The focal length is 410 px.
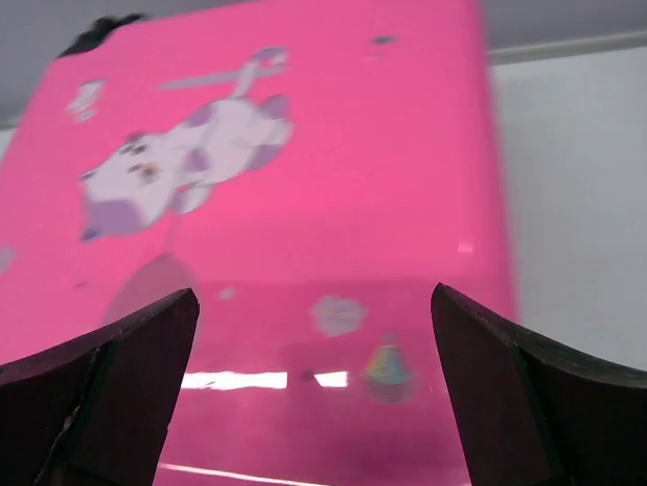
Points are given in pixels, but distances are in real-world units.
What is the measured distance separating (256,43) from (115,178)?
149 mm

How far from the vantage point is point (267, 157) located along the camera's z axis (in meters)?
0.269

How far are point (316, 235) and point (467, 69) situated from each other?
0.150 metres

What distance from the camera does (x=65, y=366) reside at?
0.078 meters

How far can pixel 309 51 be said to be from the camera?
0.306 m

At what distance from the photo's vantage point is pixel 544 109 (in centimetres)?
48.4

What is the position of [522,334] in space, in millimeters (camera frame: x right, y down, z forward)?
(47, 22, 96)

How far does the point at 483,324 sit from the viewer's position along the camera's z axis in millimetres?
103

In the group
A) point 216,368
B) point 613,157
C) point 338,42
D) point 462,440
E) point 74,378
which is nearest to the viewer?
point 74,378

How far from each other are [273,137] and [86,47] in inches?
9.27

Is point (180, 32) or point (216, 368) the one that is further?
point (180, 32)

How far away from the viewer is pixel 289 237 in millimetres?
240

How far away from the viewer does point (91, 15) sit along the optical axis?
547 millimetres

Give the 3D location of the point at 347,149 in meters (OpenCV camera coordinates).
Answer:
(0.015, -0.059, 0.259)

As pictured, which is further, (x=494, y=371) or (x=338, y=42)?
(x=338, y=42)

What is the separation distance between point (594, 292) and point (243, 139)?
35.1 centimetres

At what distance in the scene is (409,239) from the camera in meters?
0.223

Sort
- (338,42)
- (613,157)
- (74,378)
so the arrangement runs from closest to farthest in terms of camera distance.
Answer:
(74,378) → (338,42) → (613,157)

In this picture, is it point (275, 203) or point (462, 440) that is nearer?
point (462, 440)

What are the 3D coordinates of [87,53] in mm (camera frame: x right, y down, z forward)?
(-213, -171, 371)

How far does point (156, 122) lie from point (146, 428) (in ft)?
0.841

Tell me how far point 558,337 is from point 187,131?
1.209ft

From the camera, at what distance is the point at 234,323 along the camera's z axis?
0.225 meters
